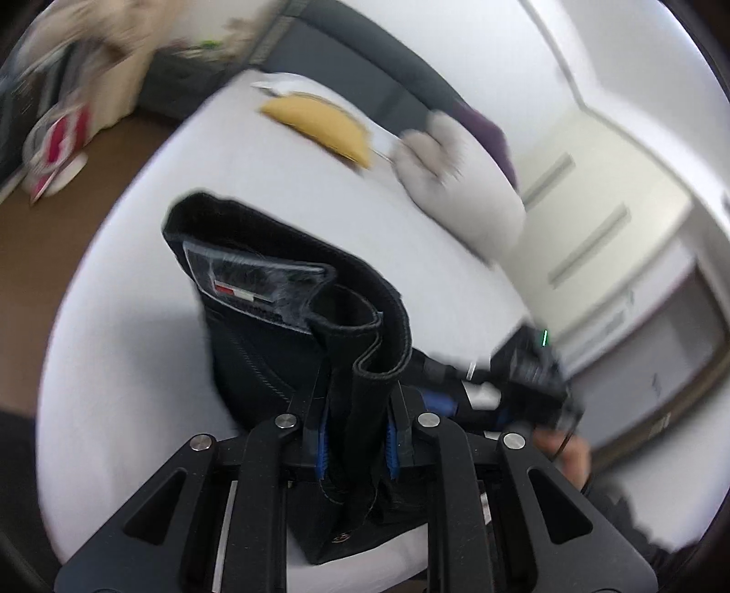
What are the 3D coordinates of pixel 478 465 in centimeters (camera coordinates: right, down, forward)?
(3.4, 4.6, 6.4)

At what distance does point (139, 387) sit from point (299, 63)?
181.9cm

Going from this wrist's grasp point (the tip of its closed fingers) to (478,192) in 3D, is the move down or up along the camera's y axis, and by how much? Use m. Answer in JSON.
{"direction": "up", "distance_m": 0.531}

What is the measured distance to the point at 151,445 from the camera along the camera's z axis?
148 millimetres

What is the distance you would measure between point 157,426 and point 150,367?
0.168 feet

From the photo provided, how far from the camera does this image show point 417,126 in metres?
1.654

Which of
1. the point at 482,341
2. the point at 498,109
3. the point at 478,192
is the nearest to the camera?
the point at 482,341

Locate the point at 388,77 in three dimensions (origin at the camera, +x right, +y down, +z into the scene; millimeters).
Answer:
(192, -1394, 1357)

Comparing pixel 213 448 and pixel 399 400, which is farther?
pixel 399 400

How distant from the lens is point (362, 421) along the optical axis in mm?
81

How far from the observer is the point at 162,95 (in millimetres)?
1005

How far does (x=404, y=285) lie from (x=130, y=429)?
514 mm

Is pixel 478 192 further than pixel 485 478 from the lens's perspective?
Yes

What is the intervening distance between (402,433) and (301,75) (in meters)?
1.876

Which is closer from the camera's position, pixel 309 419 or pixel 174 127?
pixel 309 419

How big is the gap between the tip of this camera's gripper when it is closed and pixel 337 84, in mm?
1836

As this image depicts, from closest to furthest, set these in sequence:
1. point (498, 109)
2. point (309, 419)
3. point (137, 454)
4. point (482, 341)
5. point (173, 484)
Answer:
point (173, 484)
point (309, 419)
point (137, 454)
point (482, 341)
point (498, 109)

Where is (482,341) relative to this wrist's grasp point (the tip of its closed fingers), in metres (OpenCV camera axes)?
(0.322, 0.070, 0.544)

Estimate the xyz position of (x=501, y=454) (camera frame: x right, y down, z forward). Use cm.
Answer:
(4.0, 4.2, 6.3)

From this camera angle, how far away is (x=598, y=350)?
2027mm

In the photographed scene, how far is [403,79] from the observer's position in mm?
1374

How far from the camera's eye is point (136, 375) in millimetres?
173

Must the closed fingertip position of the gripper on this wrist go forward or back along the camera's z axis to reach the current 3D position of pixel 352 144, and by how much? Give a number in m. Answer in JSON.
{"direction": "forward", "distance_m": 0.749}

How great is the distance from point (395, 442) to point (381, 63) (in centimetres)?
192.4

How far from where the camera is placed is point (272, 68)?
120.0 centimetres

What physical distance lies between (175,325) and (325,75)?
175.1 cm

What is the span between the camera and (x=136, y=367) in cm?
17.7
